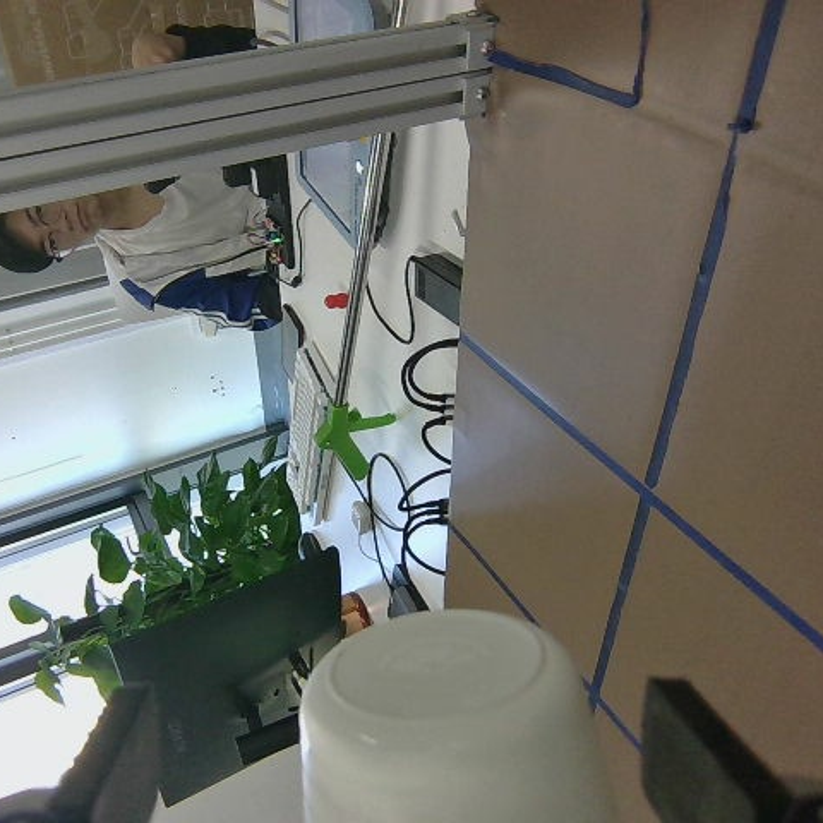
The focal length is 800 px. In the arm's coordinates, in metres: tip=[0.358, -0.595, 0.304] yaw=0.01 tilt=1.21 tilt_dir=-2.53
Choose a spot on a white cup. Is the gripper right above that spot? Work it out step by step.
White cup: at (444, 715)
Going straight down, the gripper lands at: (394, 698)
Gap right in the picture ≈ 0.010 m
Gap up in the picture ≈ 0.006 m, after correcting for the viewing angle (in raw pixels, the point is below the landing spot)
Picture right, in the arm's axes = (cos(yaw), sin(yaw)) = (cos(0.01), sin(0.01)) = (1.000, 0.010)
Picture up, in the arm's axes = (-sin(yaw), cos(yaw)) = (-0.010, 1.000)
Move = gap right × picture right + gap up × picture up = 0.010 × (1.000, 0.010) + 0.006 × (-0.010, 1.000) = (0.010, 0.006) m
Goal = tip + move = (0.358, -0.595) + (0.010, 0.006) = (0.368, -0.589) m
Distance to move = √(0.010² + 0.006²) = 0.012 m
Lined up (within 0.02 m)? 0.012 < 0.02, so yes
